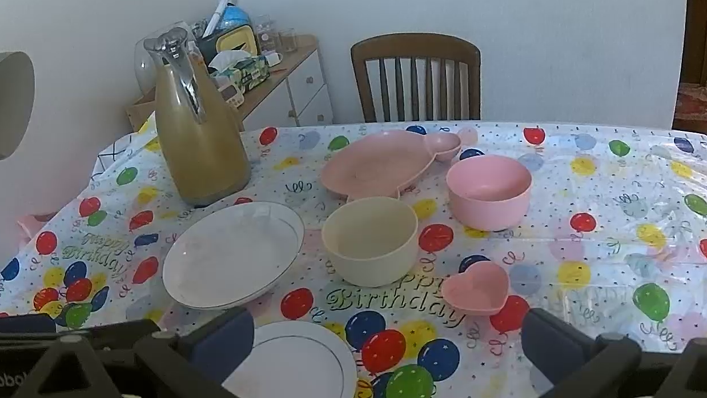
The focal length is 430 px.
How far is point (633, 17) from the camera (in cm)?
115.0
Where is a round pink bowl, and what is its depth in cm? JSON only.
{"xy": [489, 187], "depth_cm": 58.1}
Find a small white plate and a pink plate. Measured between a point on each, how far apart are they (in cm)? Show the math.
Small white plate: pixel (232, 257), depth: about 56.5 cm
Pink plate: pixel (479, 290), depth: about 46.4 cm
Difference across the image: about 32.2 cm
Depth difference = 56.5 - 46.4 = 10.1 cm
Distance = sqrt(difference across the image^2 + depth difference^2) = sqrt(32.2^2 + 10.1^2) = 33.7 cm
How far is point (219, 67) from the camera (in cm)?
100.6
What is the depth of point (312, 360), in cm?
41.6
